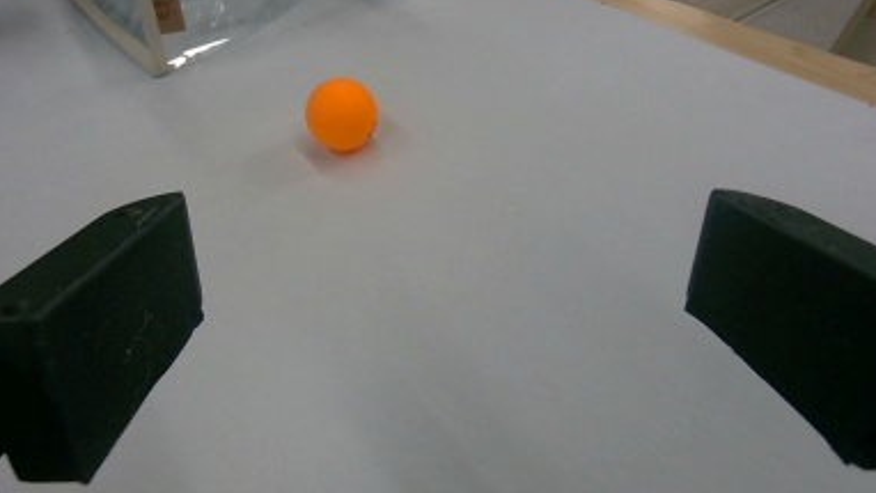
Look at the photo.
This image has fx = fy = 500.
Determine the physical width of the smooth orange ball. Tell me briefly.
About 38 millimeters, judging by the image.

